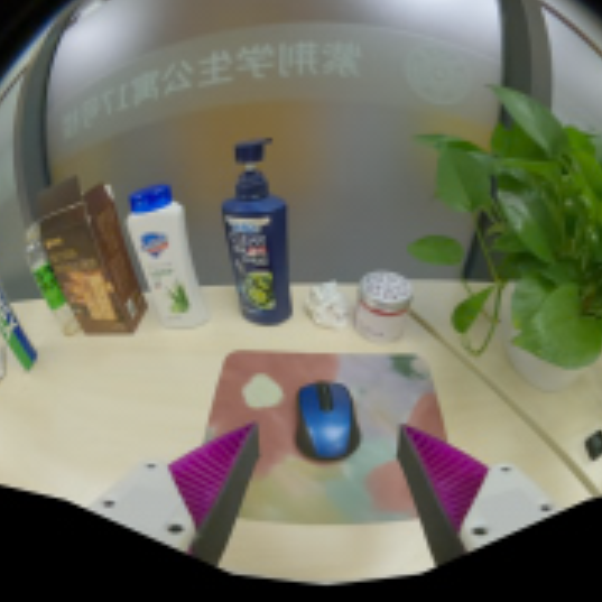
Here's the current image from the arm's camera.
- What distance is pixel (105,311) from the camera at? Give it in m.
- About 0.371 m.
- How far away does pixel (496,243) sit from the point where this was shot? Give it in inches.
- Roughly 10.4 in.
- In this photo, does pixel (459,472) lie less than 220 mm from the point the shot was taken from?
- yes
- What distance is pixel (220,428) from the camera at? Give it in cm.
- Looks like 28.3 cm.
